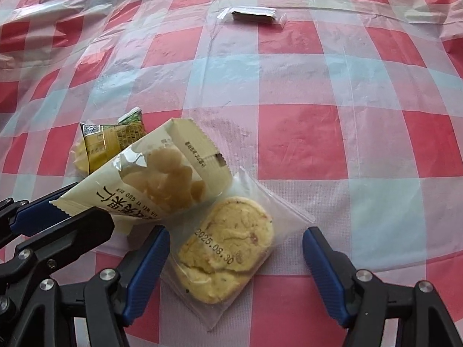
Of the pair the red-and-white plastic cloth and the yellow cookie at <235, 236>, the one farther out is the red-and-white plastic cloth.
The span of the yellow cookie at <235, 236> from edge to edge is 44 mm.
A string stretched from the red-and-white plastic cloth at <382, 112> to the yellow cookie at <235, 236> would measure 134 mm.
